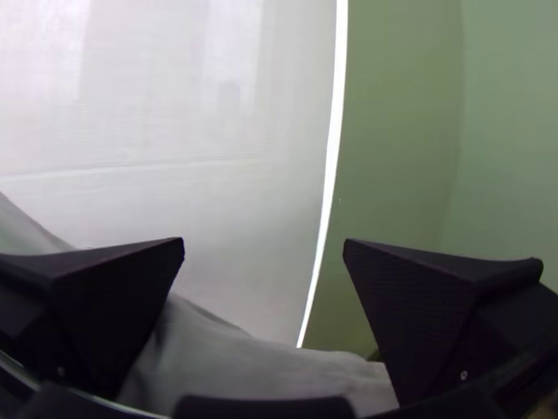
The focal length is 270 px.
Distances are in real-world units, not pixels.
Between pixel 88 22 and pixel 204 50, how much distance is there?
13.8 cm

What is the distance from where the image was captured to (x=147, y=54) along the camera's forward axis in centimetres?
21.5

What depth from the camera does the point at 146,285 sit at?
7.3cm

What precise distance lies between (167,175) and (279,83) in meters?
0.188

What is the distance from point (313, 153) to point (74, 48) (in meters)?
0.351

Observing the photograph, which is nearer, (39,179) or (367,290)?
(367,290)

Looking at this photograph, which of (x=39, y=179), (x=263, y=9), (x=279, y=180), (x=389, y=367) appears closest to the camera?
(x=389, y=367)

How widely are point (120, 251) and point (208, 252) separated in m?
0.283

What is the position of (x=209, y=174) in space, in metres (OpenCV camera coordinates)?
(-0.082, -0.040, 0.307)

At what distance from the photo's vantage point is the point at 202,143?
291mm

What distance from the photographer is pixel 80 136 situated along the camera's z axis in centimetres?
20.4

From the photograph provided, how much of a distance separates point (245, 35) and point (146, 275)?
303mm

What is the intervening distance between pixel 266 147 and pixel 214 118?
0.274ft

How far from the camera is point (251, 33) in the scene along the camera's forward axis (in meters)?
0.274

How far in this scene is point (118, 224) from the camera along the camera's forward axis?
10.09 inches

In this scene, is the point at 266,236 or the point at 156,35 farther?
the point at 266,236

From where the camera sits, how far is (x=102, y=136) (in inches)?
8.64

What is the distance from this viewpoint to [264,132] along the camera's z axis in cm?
33.7

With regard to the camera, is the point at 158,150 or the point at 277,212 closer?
the point at 158,150

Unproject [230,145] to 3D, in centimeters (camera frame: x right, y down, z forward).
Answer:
(-5.9, -7.7, 31.3)

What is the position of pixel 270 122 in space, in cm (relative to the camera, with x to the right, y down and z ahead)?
(-1.0, -11.5, 33.8)

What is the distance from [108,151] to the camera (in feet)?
0.750

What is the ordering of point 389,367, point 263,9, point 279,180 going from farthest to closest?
point 279,180 > point 263,9 > point 389,367
